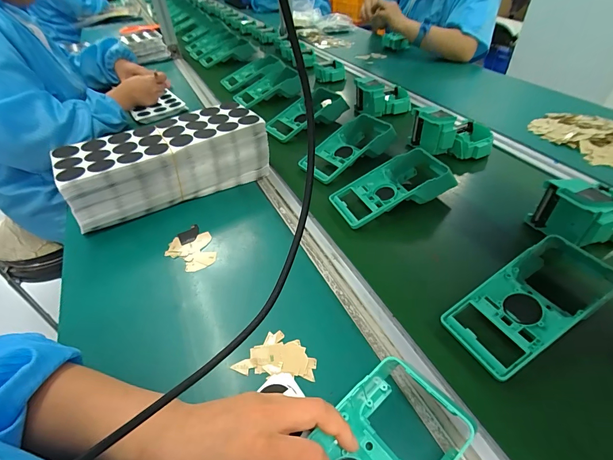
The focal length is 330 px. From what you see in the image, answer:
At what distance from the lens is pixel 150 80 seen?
780mm

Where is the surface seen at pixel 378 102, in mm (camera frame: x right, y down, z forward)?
(157, -279, 717)

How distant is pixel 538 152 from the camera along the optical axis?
1.972ft

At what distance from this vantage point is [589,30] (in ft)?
3.697

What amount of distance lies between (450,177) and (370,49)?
889 mm

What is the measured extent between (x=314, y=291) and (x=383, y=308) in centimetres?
8.4

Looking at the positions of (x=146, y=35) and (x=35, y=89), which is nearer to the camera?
(x=35, y=89)

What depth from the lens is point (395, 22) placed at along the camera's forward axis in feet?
3.331

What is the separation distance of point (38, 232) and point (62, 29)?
1834 millimetres

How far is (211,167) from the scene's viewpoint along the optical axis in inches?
20.80

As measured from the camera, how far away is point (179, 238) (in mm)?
474

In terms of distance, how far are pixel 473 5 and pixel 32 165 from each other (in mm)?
1156

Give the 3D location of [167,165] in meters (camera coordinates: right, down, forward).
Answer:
(-0.203, -0.095, 0.481)

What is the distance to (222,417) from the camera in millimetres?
228

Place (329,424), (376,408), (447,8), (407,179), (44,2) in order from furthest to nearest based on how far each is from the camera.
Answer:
1. (44,2)
2. (447,8)
3. (407,179)
4. (376,408)
5. (329,424)

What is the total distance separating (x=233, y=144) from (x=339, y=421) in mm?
423

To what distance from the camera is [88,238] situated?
49.1cm

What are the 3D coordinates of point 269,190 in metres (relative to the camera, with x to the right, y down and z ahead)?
(-0.062, -0.068, 0.559)

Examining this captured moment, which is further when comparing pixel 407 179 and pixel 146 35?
pixel 146 35

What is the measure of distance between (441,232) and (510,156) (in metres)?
0.262

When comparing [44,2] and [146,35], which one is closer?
[146,35]

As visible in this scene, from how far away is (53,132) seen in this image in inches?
24.66

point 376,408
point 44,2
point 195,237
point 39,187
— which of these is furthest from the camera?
point 44,2
